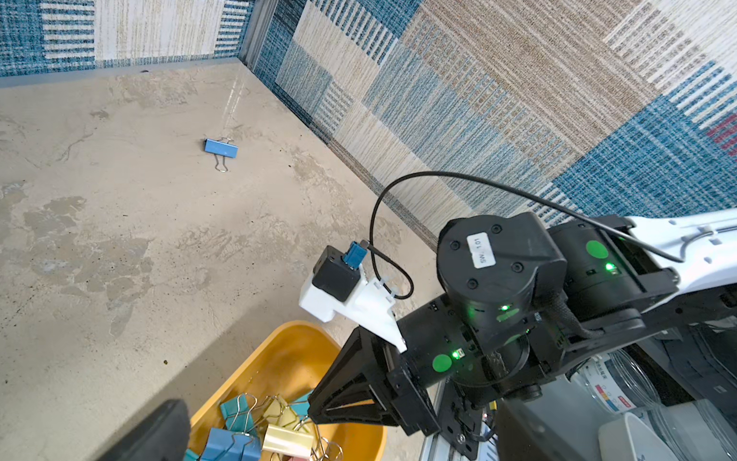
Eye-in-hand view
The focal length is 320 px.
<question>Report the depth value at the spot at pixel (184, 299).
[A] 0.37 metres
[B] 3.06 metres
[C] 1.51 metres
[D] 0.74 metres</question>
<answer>[A]</answer>
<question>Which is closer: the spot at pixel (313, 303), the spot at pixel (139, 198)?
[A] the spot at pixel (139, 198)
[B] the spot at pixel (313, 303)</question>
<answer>[B]</answer>
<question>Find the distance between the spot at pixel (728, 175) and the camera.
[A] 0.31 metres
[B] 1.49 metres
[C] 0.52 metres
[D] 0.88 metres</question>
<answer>[C]</answer>
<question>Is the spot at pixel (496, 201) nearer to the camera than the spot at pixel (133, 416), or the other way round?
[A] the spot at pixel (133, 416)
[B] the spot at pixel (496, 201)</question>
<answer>[A]</answer>
